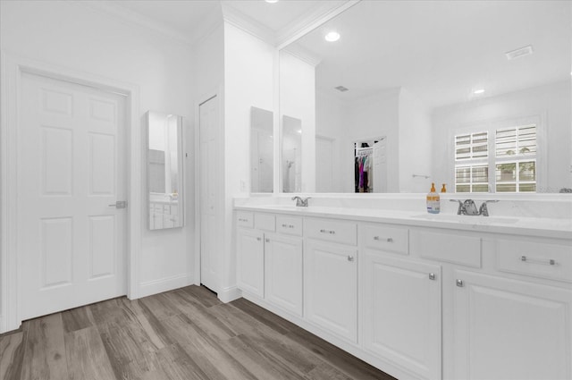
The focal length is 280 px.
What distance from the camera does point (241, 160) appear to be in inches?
112

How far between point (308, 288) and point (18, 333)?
2249 mm

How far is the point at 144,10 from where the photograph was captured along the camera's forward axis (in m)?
2.70

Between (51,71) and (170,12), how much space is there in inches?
47.6

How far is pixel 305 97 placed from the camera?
2.79 meters

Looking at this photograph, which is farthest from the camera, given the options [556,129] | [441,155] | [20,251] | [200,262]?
[200,262]

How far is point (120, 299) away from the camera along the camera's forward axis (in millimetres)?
2711

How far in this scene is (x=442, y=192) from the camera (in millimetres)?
1861

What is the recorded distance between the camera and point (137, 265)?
2756mm

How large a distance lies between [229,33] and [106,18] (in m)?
1.16

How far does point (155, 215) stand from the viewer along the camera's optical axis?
2.83m

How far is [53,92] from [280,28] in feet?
7.33

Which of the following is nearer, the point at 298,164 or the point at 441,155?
the point at 441,155

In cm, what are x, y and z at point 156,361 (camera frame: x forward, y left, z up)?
(175, 82, -109)

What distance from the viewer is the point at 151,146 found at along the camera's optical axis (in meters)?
2.79

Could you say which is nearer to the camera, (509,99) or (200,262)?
(509,99)

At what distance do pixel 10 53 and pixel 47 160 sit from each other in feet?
2.80

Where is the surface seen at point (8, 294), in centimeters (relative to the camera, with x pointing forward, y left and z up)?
(213, 215, -81)

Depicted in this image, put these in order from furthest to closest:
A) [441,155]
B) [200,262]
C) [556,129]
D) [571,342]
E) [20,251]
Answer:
[200,262]
[20,251]
[441,155]
[556,129]
[571,342]

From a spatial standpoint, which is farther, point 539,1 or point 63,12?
point 63,12

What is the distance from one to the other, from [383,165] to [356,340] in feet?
4.13

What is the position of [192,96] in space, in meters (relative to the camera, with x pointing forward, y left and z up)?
(3.20, 1.09, 1.09)

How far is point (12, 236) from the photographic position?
2164mm
